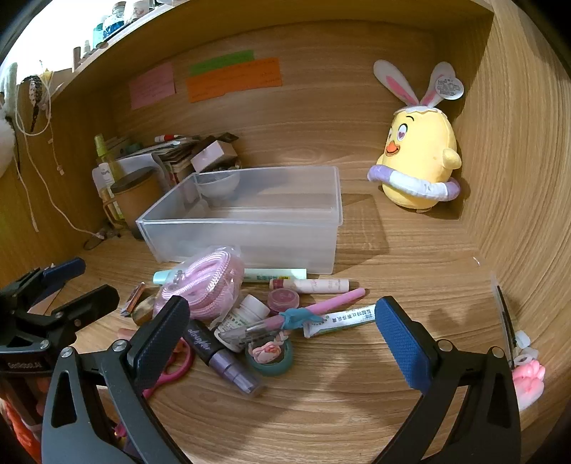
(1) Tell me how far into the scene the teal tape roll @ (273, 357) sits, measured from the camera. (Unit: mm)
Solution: 154
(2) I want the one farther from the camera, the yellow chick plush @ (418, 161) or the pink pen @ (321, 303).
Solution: yellow chick plush
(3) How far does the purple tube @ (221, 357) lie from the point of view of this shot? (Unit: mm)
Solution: 155
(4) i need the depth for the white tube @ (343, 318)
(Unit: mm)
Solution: 186
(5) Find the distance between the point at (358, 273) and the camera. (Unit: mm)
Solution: 244
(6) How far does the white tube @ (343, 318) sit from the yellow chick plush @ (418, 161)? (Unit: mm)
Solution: 242
